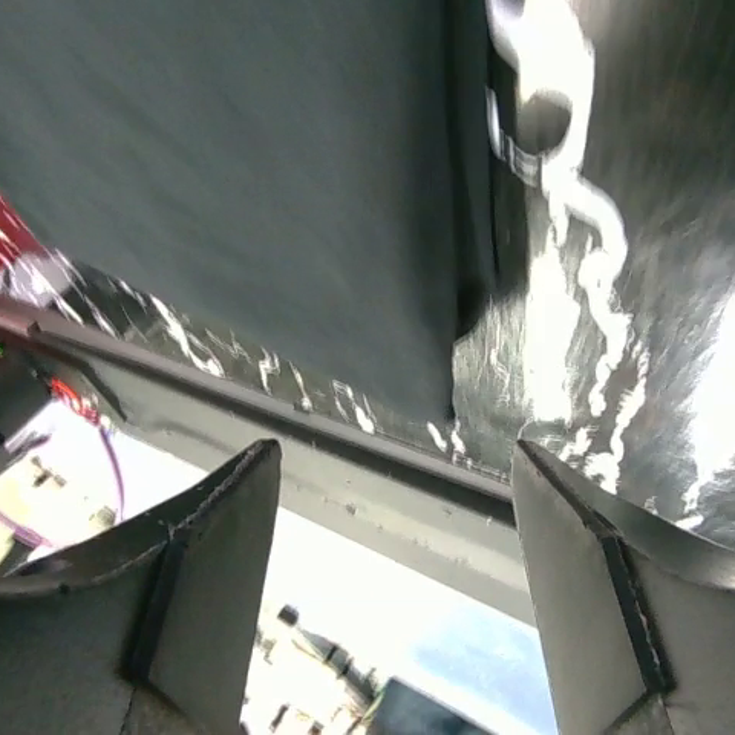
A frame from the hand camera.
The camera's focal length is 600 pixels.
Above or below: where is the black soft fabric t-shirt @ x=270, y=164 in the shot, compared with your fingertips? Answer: In the shot, the black soft fabric t-shirt @ x=270, y=164 is above the fingertips.
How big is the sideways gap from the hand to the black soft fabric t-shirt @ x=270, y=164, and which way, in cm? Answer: Looks like 3.2 centimetres left.
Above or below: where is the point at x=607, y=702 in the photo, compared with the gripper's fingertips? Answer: The point at x=607, y=702 appears below the gripper's fingertips in the photo.
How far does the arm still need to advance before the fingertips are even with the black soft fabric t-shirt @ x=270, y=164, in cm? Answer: Approximately 6.1 centimetres.
